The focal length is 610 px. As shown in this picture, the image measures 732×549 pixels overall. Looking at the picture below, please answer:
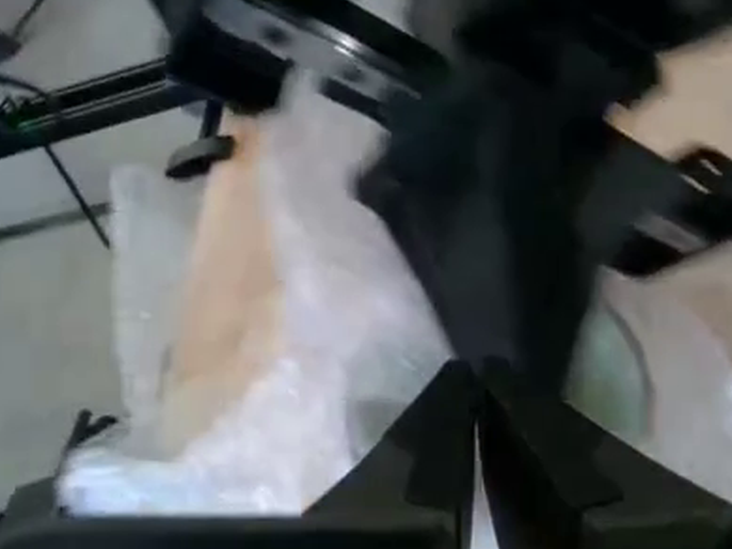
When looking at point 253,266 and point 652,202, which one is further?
point 253,266

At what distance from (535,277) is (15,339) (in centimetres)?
172.5

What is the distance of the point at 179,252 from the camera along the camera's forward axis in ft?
1.41

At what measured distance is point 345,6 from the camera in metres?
0.14

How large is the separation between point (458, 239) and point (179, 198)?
1.205ft

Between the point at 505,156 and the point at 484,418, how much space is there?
0.07 metres

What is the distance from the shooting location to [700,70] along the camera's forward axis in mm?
395

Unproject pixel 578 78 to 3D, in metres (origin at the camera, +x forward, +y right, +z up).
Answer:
(0.135, 0.048, 0.045)

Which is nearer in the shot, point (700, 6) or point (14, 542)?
point (14, 542)

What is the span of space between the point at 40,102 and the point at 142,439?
0.45 metres

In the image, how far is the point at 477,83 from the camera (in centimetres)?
13.2

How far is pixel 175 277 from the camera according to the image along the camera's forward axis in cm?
41.4

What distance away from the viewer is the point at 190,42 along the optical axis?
14.3cm

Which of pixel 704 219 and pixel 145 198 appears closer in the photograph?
pixel 704 219

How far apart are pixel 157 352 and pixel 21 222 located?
183.7 centimetres

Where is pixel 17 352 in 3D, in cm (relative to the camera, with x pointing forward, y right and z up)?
(155.5, -84.3, -19.2)

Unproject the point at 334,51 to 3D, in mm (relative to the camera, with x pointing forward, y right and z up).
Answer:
(140, -7, 50)

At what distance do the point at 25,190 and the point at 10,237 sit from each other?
236 millimetres

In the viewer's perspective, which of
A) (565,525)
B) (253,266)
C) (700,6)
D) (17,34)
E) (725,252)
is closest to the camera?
(565,525)

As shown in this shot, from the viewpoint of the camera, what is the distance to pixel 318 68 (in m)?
0.15

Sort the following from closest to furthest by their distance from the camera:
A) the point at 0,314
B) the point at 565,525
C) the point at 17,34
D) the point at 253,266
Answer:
the point at 565,525 → the point at 253,266 → the point at 0,314 → the point at 17,34

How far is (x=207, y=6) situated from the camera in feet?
0.44

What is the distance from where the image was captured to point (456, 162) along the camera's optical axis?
0.14 m
